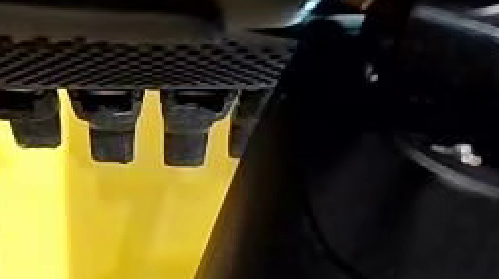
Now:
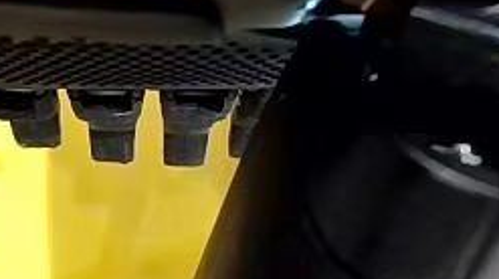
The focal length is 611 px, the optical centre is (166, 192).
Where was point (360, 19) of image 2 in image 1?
on the gripper
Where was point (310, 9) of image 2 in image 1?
on the gripper
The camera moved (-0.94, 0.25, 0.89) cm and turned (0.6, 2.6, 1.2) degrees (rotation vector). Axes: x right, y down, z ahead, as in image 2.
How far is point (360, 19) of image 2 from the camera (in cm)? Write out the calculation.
Same point in image 1: it moves with the camera, so can't triangulate
Estimated depth ~ 6.6 cm
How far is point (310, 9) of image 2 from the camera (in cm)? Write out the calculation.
Same point in image 1: it moves with the camera, so can't triangulate
Estimated depth ~ 6.3 cm
